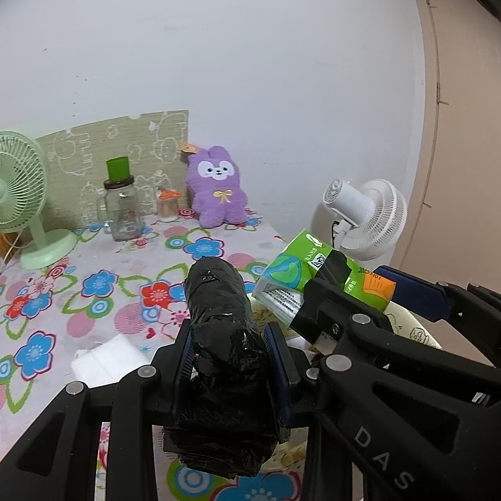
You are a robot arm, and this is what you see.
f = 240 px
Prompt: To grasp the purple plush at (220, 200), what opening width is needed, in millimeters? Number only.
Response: 119

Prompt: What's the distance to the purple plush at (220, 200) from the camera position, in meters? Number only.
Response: 0.551

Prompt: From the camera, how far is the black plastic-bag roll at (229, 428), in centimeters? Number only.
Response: 7.1

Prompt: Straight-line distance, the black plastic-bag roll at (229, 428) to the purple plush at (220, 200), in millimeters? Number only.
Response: 522

